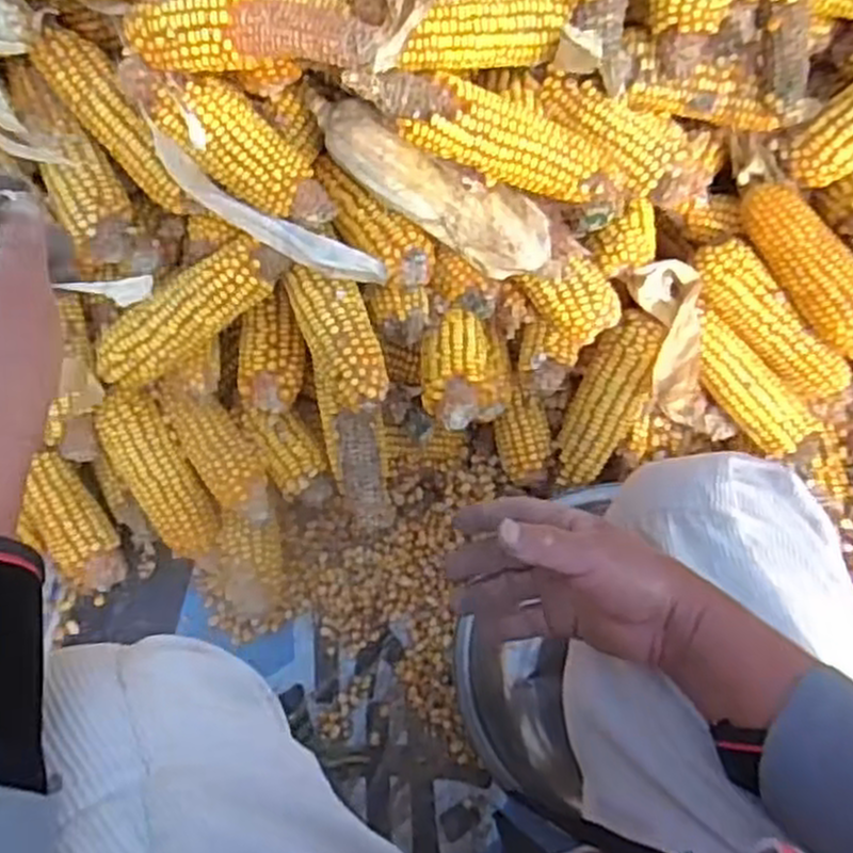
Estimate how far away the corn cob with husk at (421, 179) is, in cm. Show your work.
Opposite edges: (319, 121), (554, 258)
Physical span ≈ 19.2 cm
Span in pixels = sqrt((554 - 319)^2 + (258 - 121)^2) = 272 px
Focal length ≈ 830 px
Depth = focal length * physical span / span in pixels = 830 * 19.2 / 272 = 58.6 cm
